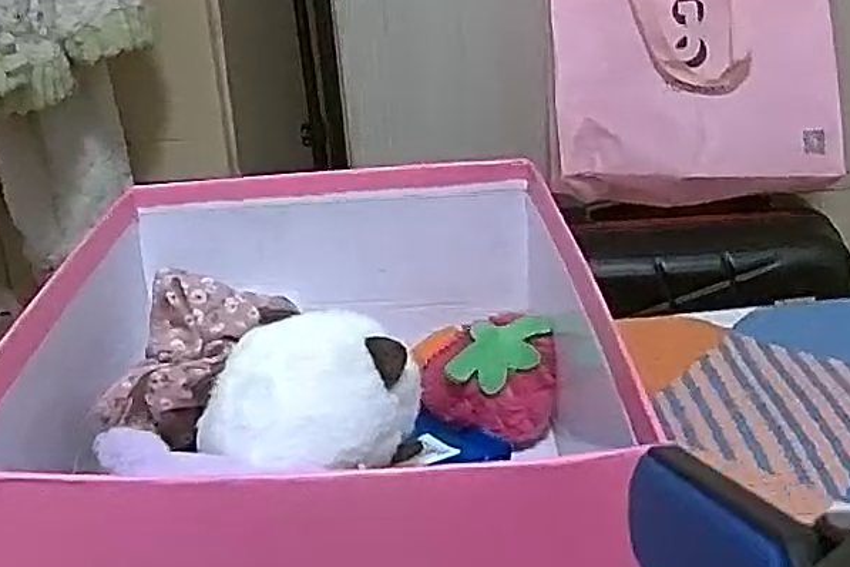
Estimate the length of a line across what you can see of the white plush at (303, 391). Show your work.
Real size ≈ 7.3 cm
Opposite edges: (212, 391), (419, 391)
Apparent size = 419 - 212 = 207 px
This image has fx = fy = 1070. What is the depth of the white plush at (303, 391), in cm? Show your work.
Distance from the camera = focal length * real size / apparent size = 1070 * 7.3 / 207 = 37.7 cm
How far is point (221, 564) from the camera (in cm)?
25.8
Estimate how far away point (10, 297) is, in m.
1.295
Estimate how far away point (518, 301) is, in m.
0.519
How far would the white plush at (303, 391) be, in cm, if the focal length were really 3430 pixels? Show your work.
Distance from the camera = focal length * real size / apparent size = 3430 * 7.3 / 207 = 121.0 cm
